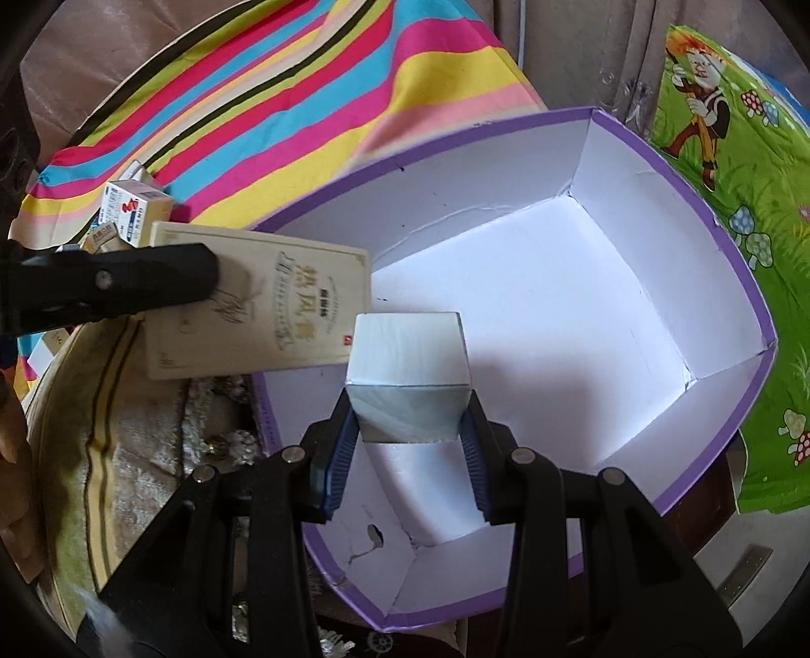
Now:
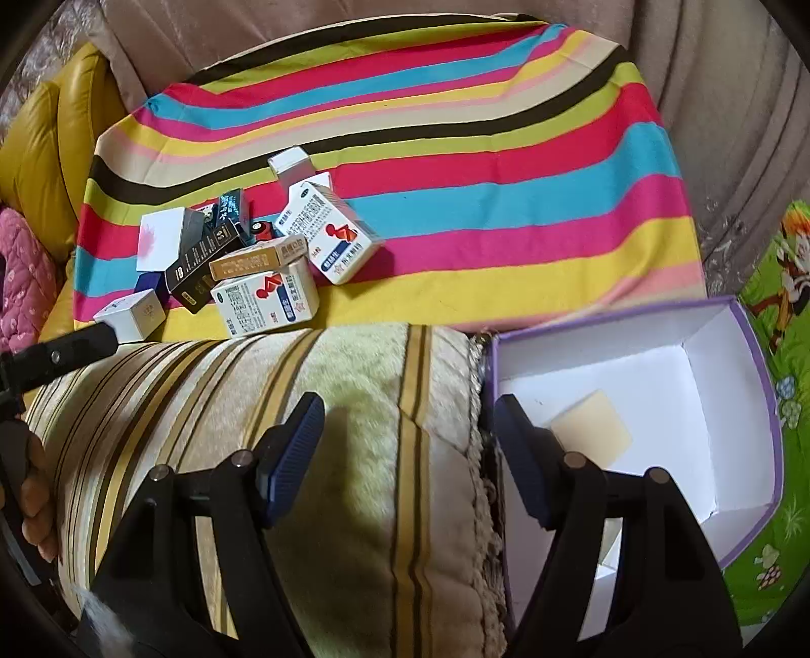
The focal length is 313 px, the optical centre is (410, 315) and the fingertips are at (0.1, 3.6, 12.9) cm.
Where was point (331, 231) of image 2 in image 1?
[125, 208]
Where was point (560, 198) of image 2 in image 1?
[340, 91]
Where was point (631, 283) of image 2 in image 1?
[392, 122]
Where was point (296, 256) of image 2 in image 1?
[107, 238]
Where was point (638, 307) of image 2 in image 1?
[420, 143]
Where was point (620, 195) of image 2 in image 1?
[392, 58]
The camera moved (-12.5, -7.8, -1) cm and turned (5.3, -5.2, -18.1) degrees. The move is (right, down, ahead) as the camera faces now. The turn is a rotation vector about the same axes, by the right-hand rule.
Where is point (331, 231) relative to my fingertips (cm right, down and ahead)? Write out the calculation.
In image 1: (125, 208)
Lens distortion: too large to triangulate
Depth ~ 19.9 cm
Right of the camera ~ -5.2 cm
Down from the camera ~ -5.6 cm
From the fingertips = (right, down, depth) - fingertips = (-5.2, -5.6, 19.9) - (0.1, 3.6, 12.9) = (-5.3, -9.2, 7.0) cm
Between the fingers? no
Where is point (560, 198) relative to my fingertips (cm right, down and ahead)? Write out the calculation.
In image 1: (340, 91)
Lens distortion: too large to triangulate
Depth ~ 26.2 cm
Right of the camera ~ 14.6 cm
Down from the camera ~ -11.4 cm
From the fingertips = (right, down, depth) - fingertips = (14.6, -11.4, 26.2) - (0.1, 3.6, 12.9) = (14.5, -15.0, 13.3) cm
Between the fingers? no
